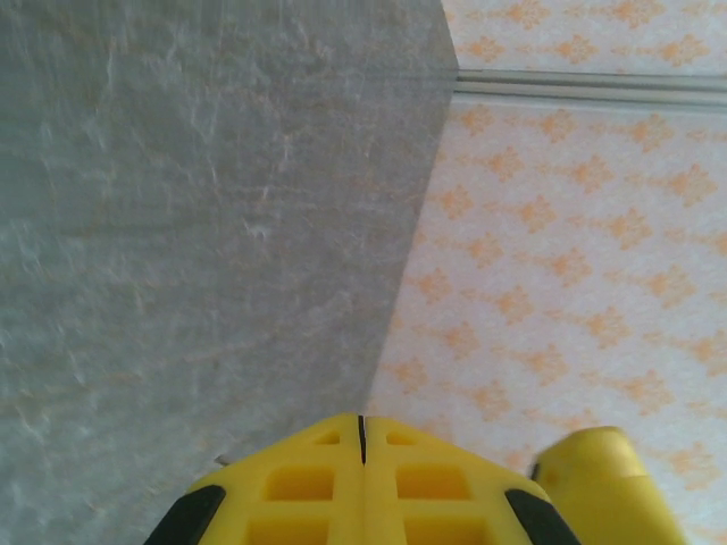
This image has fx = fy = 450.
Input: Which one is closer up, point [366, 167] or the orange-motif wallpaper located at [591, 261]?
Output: Point [366, 167] is nearer.
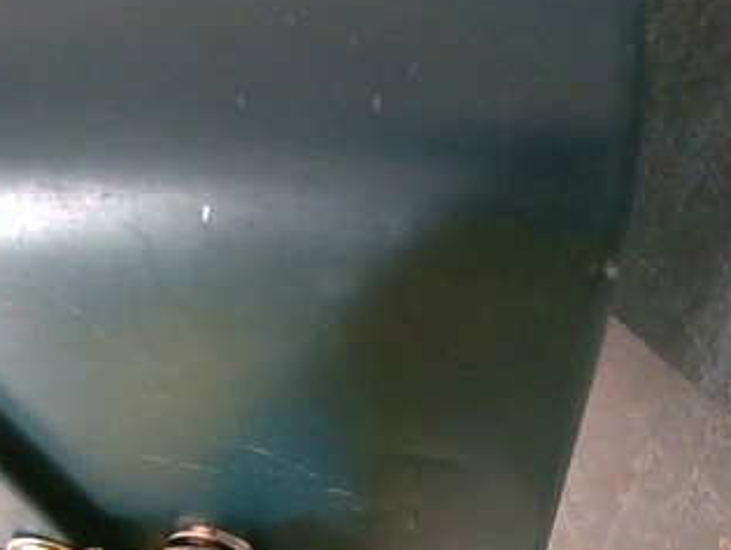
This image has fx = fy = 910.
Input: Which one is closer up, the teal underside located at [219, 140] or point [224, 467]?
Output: The teal underside located at [219, 140] is nearer.
